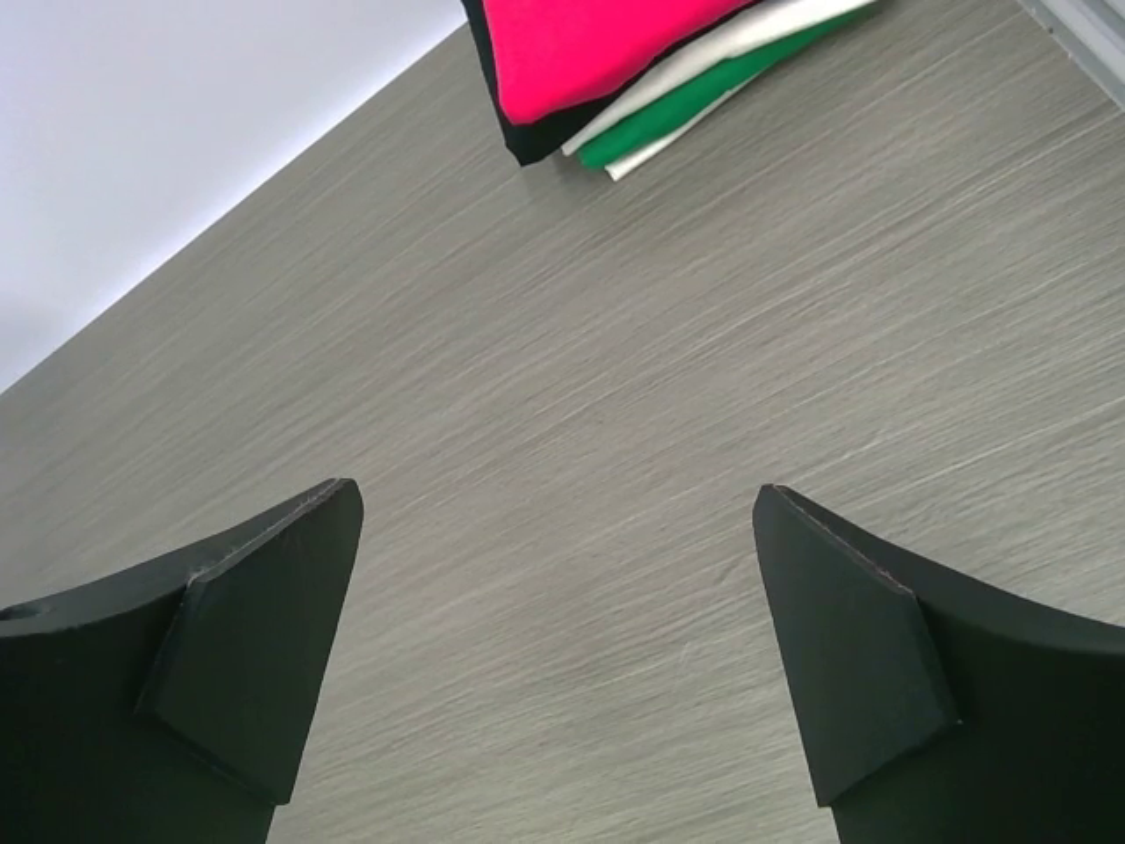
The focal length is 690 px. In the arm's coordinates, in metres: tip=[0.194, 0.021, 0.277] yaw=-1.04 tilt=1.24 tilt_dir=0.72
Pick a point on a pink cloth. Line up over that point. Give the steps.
Pink cloth: pixel (568, 53)
Spot straight below the gripper: (798, 590)
Error right in the image ≈ -0.082 m
Error up in the image ≈ 0.313 m
Image right, in the arm's axes = (cos(yaw), sin(yaw)) = (cos(-1.04), sin(-1.04)) = (0.506, -0.862)
Image up, in the arm's axes = (-sin(yaw), cos(yaw)) = (0.862, 0.506)
Move = error right × image right + error up × image up = -0.082 × (0.506, -0.862) + 0.313 × (0.862, 0.506) = (0.228, 0.229) m
New position = tip + move = (0.194, 0.021) + (0.228, 0.229) = (0.422, 0.250) m
Distance to move = √(0.228² + 0.229²) = 0.323 m
Lined up before moving (within 0.02 m)? 0.323 ≥ 0.02, so no
